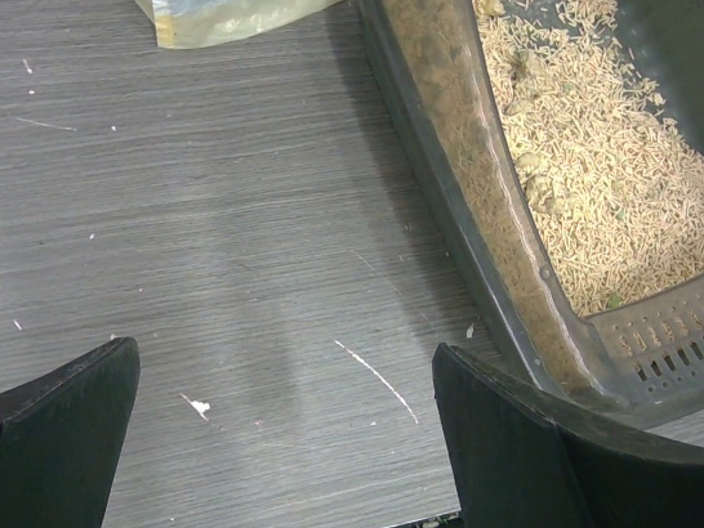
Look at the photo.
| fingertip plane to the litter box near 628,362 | 6.6 cm |
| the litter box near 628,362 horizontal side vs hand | right |
